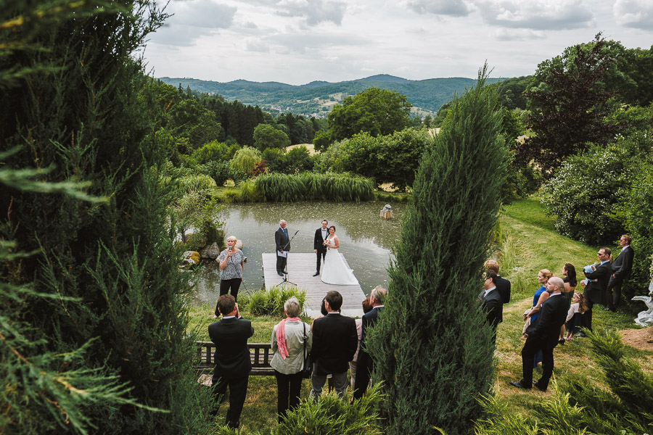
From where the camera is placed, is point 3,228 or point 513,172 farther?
point 513,172

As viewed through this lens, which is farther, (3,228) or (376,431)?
(376,431)

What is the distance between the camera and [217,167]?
2430 centimetres

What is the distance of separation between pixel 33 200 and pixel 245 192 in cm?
1865

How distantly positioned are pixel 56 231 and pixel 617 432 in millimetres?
3947

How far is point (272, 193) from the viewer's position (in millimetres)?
20312

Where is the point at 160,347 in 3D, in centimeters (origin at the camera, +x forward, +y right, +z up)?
(216, -100, -78)

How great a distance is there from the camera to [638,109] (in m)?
25.5

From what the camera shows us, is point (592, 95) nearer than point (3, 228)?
No

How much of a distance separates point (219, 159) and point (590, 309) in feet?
102

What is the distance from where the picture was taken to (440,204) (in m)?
3.40

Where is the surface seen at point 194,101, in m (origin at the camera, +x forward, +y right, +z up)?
(42.84, -15.81, 13.90)

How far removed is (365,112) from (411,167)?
980 inches

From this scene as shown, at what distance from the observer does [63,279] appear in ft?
6.12

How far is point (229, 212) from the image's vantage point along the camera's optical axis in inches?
715

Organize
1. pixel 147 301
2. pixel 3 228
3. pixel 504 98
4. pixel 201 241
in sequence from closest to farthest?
1. pixel 3 228
2. pixel 147 301
3. pixel 201 241
4. pixel 504 98

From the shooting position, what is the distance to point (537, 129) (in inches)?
632

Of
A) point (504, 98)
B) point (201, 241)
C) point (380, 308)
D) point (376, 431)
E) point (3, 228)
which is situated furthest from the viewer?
point (504, 98)

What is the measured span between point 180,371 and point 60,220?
3.69 ft

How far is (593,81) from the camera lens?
14.9 meters

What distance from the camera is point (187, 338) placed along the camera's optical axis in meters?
2.38

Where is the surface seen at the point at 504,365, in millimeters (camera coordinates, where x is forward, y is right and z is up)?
(5969, 2963, -2456)

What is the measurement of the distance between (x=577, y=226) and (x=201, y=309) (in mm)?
12921
